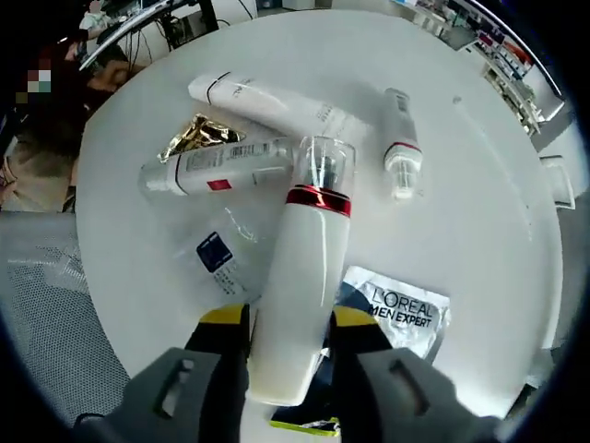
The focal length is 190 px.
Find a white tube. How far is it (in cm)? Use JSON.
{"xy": [286, 111], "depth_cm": 13.8}
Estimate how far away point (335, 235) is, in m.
0.097
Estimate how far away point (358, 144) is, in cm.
15.2
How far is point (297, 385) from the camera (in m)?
0.077
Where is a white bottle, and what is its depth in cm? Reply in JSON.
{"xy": [296, 306], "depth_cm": 8.6}
